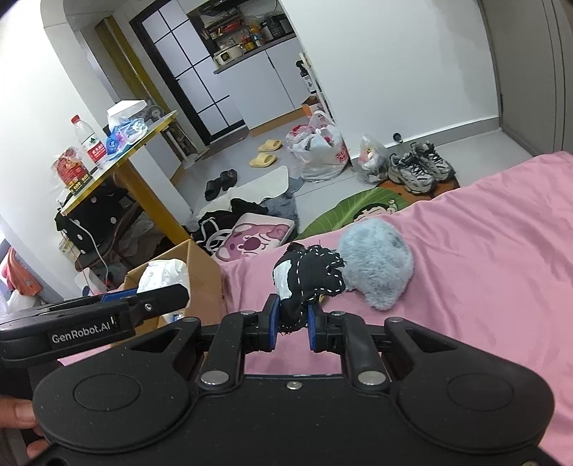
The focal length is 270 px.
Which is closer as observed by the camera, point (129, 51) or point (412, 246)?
point (412, 246)

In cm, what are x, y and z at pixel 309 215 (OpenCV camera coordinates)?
(7.0, -10.2, 124.9)

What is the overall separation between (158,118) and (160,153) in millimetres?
410

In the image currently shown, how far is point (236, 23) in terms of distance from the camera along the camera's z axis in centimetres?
193.2

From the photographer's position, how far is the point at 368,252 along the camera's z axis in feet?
0.852

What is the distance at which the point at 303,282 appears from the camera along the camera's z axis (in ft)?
0.428

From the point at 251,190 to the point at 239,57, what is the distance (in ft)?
4.230

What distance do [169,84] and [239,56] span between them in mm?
1047

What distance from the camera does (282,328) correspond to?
0.130 meters

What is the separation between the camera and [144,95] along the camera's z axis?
92.43 inches

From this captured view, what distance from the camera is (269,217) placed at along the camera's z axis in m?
1.210

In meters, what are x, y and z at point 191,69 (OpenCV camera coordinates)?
(-1.114, -1.820, 2.325)

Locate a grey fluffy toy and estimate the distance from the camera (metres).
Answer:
[376,264], 0.255 metres

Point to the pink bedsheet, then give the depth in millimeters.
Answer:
[484, 251], 263 millimeters

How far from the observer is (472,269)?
257 millimetres

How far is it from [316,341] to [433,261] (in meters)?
0.252

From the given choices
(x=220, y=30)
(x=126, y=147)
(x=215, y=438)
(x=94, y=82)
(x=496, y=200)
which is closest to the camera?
(x=215, y=438)

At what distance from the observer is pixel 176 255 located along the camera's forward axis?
38.6 centimetres

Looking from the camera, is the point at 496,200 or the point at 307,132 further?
the point at 307,132
